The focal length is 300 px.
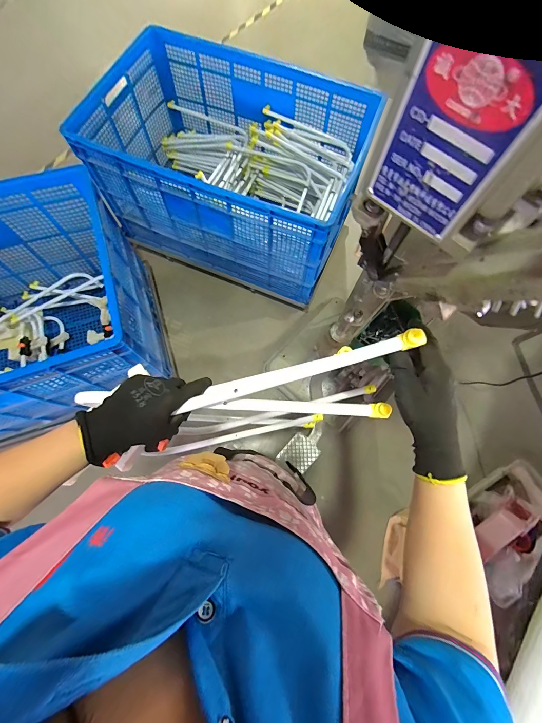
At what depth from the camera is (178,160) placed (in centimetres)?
171.8

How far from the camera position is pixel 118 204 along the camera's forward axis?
140.2cm

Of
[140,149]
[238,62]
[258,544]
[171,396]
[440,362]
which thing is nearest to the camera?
[258,544]

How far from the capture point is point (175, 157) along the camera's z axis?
169.9 cm

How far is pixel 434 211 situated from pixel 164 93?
5.851 feet

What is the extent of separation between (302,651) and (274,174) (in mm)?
1750

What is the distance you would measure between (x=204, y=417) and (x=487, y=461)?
150.4 cm

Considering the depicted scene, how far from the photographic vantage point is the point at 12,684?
114 millimetres

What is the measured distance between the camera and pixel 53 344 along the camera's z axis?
1367 millimetres

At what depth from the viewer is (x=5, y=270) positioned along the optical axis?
129.4 cm

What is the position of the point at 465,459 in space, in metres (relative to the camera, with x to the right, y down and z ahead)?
(0.896, 0.450, 1.394)

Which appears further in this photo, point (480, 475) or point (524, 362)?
point (524, 362)

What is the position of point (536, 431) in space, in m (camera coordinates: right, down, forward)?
(1.248, 0.329, 1.425)

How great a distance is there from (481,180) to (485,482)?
151.4cm

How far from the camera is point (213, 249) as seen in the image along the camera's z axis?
1.386 metres

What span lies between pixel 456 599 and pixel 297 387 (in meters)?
1.132

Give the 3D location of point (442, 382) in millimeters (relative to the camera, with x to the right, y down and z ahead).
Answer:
(189, 23, 334)

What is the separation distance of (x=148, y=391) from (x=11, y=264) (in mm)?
1379

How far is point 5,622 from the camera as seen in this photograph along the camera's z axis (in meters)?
0.153

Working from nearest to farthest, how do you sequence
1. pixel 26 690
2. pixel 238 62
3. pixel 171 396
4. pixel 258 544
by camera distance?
pixel 26 690, pixel 258 544, pixel 171 396, pixel 238 62

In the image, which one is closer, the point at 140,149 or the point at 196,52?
the point at 196,52

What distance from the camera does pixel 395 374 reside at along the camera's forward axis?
35.4 cm

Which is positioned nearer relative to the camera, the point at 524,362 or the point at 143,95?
the point at 143,95
